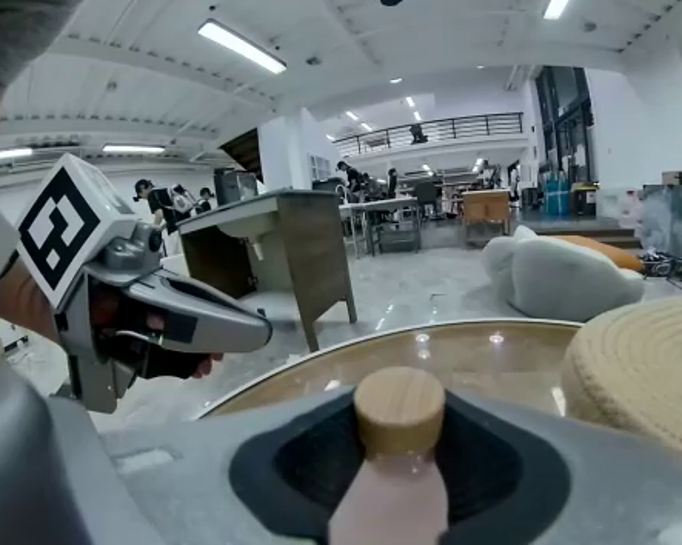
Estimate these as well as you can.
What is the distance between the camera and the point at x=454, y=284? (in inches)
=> About 67.0 in.
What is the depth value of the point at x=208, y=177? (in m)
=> Approximately 5.943 m.
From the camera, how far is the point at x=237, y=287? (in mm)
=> 1632 mm or so.
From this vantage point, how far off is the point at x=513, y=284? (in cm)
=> Approximately 95.2 cm.
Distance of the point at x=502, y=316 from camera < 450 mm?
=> Nope
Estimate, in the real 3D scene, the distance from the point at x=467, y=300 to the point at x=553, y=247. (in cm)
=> approx 71.7 cm
